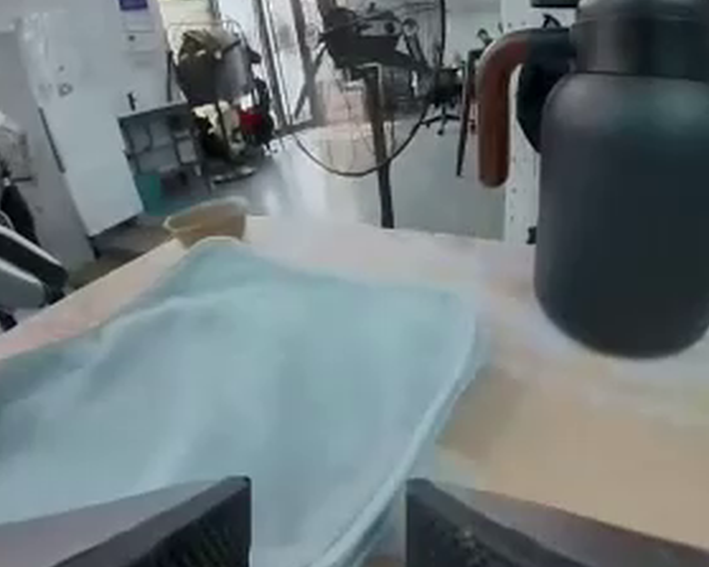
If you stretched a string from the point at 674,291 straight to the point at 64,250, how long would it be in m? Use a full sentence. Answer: The point at 674,291 and the point at 64,250 sit about 3.13 m from each other.
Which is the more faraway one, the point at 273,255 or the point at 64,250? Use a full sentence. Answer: Between the point at 273,255 and the point at 64,250, the more distant from the lens is the point at 64,250.
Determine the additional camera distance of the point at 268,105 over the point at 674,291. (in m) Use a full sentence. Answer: Relative to the camera, the point at 268,105 is deeper than the point at 674,291 by 3.83 m.
